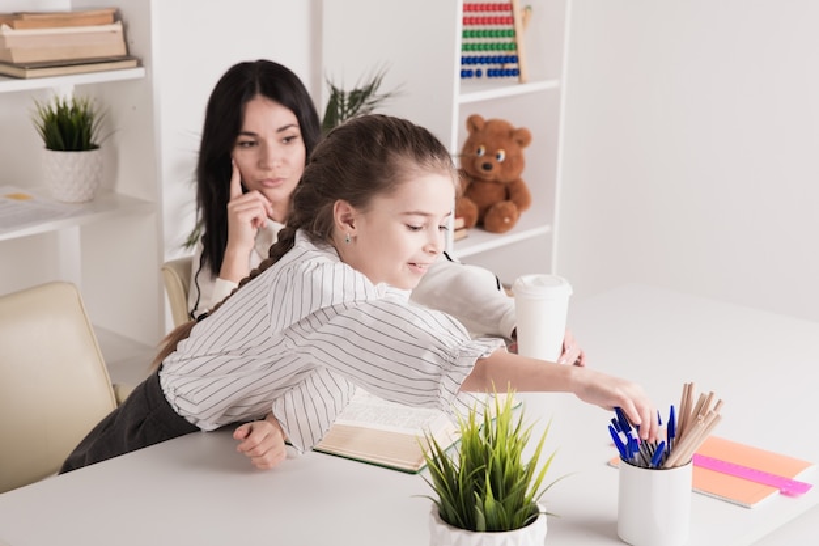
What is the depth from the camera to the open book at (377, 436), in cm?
174.3
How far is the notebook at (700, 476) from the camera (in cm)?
166.1
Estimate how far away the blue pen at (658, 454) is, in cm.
142.5
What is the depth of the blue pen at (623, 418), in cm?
142.7
